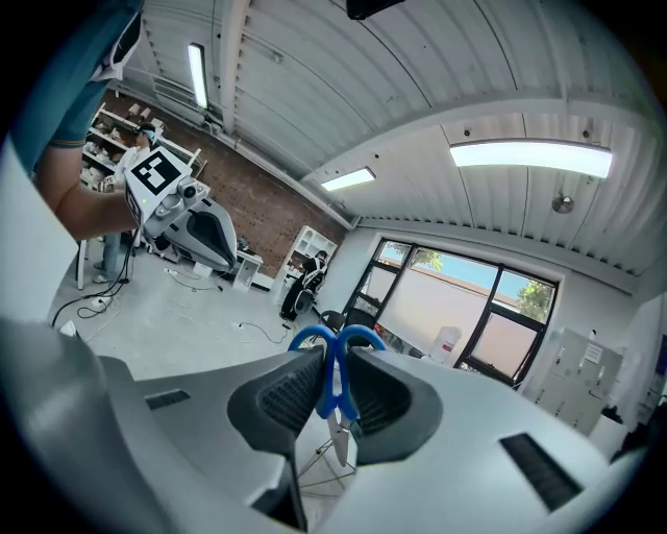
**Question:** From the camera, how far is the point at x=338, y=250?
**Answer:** 5.18 m

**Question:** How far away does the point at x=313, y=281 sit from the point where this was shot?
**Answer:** 3.12 m

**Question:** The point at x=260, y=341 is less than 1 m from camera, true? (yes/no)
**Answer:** No

